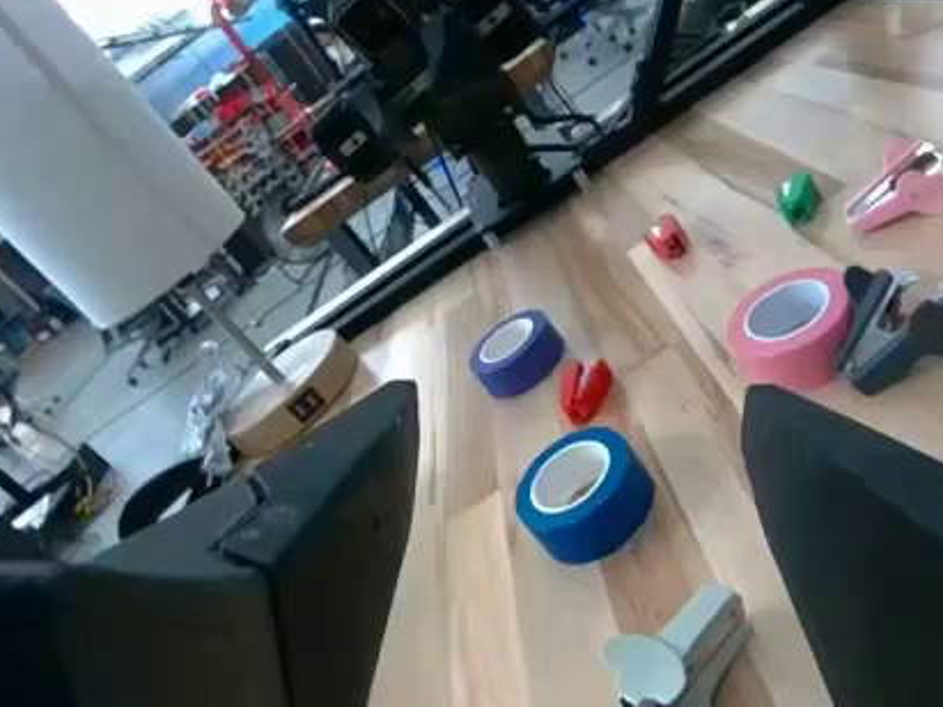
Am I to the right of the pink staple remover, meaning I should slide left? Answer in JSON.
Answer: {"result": false}
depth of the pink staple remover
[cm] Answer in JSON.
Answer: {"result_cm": 38.1}
